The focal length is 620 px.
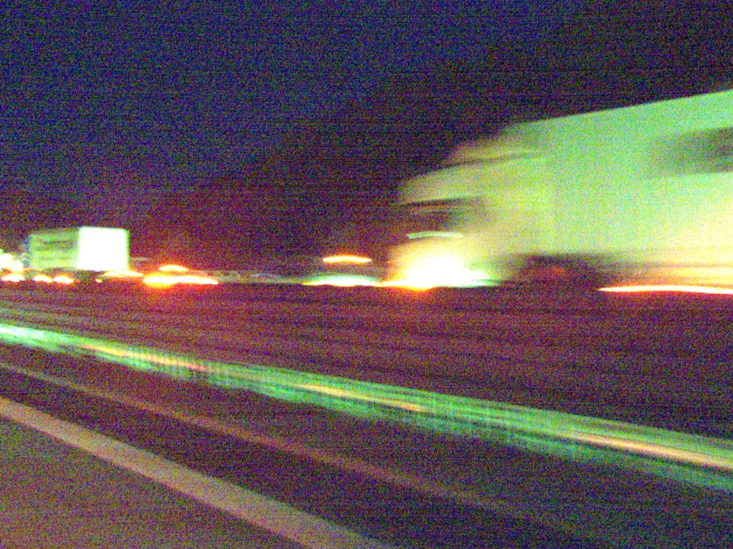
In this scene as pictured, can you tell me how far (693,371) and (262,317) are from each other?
3.88m

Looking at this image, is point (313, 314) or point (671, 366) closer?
point (671, 366)

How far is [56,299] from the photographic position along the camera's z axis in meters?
9.39

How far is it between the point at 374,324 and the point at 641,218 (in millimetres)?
7285

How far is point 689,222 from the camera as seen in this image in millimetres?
9938

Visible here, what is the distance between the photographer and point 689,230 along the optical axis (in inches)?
391

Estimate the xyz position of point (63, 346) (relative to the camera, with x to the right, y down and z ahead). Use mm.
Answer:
(-5220, 1205, 11073)

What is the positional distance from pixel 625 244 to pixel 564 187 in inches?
61.4

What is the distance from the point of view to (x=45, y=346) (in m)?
10.9

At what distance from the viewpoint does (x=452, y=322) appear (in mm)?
4428

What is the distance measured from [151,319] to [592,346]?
5.37 meters

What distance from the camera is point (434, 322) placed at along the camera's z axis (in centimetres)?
462

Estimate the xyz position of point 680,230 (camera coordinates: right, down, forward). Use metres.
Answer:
(5.23, -0.71, 10.04)

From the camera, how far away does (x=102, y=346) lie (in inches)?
441

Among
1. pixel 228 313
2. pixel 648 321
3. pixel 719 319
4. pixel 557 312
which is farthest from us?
pixel 228 313

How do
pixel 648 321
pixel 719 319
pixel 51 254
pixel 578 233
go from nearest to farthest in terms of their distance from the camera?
pixel 719 319 → pixel 648 321 → pixel 578 233 → pixel 51 254

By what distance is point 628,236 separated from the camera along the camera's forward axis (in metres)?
10.6

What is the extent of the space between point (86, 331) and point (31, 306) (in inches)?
76.3

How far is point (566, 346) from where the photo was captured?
3.85 metres

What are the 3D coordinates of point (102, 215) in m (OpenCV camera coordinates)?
(-15.90, -3.53, 38.32)

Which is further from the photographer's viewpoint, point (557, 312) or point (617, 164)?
point (617, 164)

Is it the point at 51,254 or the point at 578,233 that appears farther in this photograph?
the point at 51,254

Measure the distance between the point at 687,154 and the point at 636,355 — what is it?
7.70m
